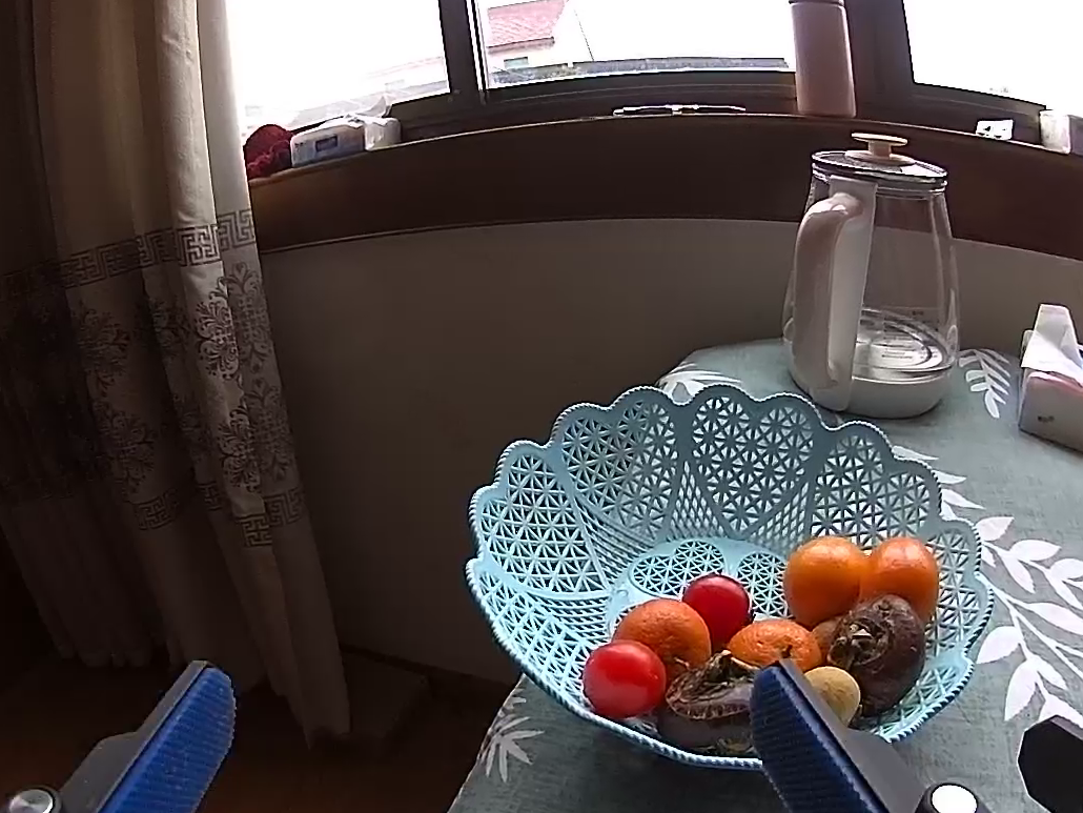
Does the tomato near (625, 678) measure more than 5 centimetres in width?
No.
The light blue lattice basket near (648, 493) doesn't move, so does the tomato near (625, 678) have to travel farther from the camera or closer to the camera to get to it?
Farther.
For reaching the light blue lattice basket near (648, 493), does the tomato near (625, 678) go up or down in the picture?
Up.
